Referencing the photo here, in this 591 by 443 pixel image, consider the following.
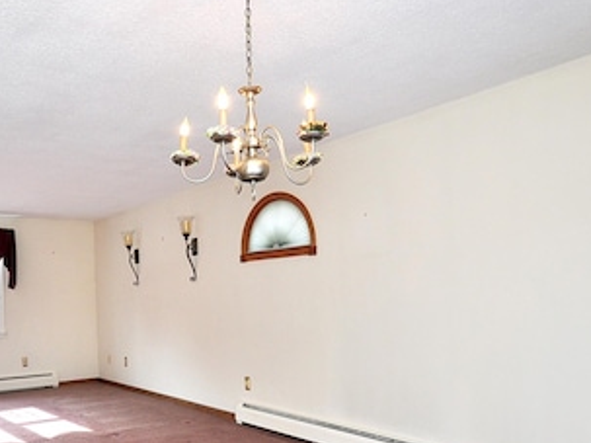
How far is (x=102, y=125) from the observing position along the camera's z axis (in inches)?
140

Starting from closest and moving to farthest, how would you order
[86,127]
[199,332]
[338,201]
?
[86,127], [338,201], [199,332]

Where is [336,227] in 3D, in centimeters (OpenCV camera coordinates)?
(27, 6, 442)

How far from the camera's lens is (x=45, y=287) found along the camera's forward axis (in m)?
6.96

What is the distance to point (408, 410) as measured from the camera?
153 inches

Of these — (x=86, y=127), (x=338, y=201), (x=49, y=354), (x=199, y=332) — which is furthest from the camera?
(x=49, y=354)

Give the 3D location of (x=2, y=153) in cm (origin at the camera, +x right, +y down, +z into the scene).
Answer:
(-217, -52, 397)

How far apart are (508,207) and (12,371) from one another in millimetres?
5885

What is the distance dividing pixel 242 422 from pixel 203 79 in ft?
10.5

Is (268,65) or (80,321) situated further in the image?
(80,321)

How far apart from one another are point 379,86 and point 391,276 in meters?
1.30

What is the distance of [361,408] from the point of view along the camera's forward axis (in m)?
4.14

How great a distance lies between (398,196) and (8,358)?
17.2ft

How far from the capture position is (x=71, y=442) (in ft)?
13.8

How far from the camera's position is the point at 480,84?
11.6ft

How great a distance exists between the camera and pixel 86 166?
4537mm

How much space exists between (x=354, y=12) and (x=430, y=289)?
1957mm

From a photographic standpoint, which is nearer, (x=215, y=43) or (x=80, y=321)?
(x=215, y=43)

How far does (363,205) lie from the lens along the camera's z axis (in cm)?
426

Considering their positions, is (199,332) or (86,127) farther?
(199,332)

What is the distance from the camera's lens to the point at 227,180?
530 centimetres

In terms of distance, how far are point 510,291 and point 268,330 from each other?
2.09 m

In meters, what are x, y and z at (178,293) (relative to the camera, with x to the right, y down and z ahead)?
(-1.28, 0.78, 6.00)
